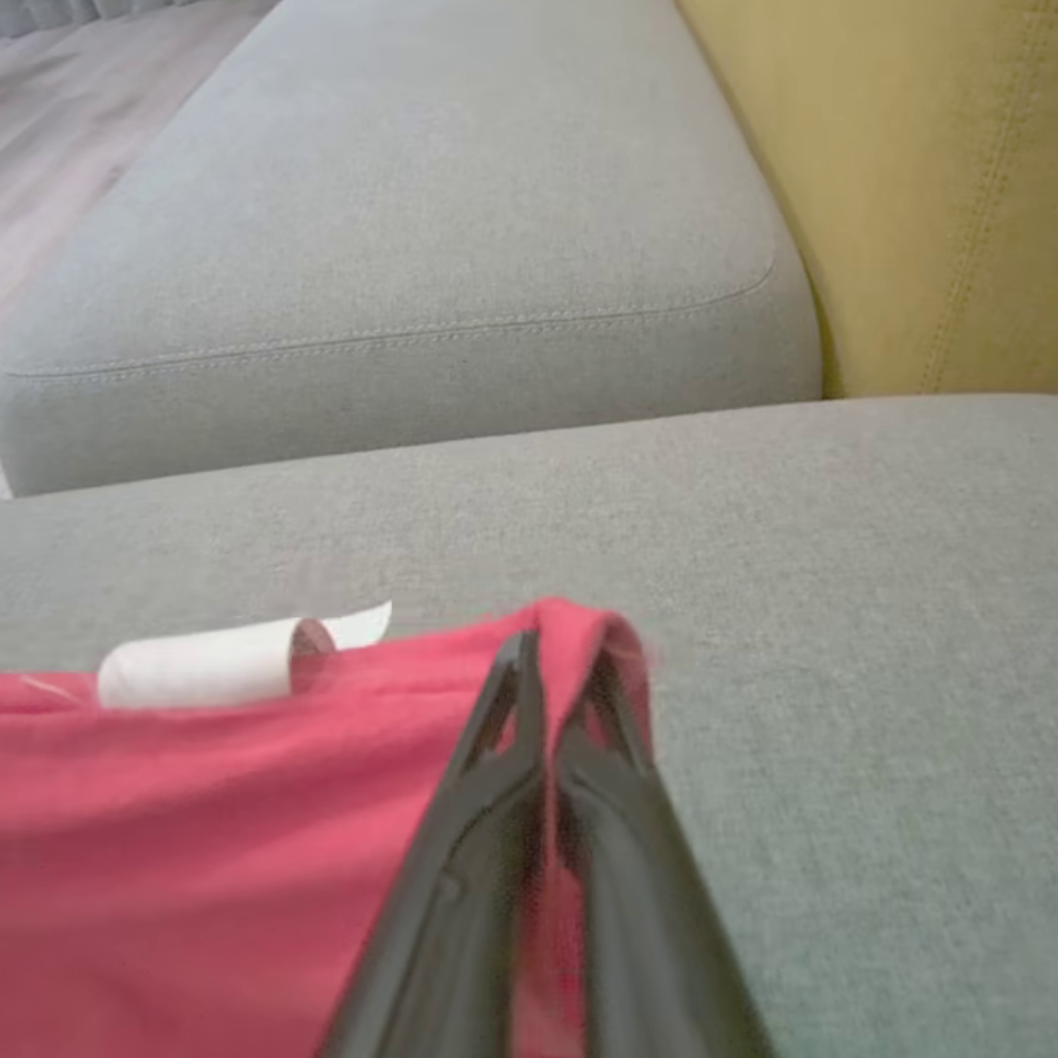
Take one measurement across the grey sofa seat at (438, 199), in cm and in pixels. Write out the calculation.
Actual span ≈ 48.6 cm
Endpoints: (69, 244), (751, 161)
Apparent span = √((751 − 69)² + (244 − 161)²) = 687 px
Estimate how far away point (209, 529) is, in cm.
30.1
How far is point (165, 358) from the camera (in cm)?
46.8
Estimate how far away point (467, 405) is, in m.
0.465
